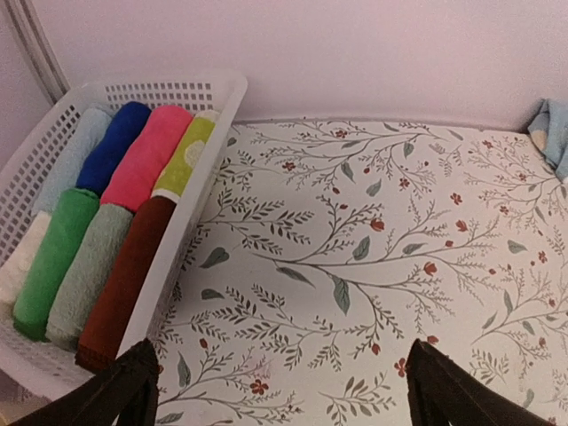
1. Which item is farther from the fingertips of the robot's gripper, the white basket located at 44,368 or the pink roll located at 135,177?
The pink roll.
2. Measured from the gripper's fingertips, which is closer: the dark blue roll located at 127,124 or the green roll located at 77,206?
The green roll.
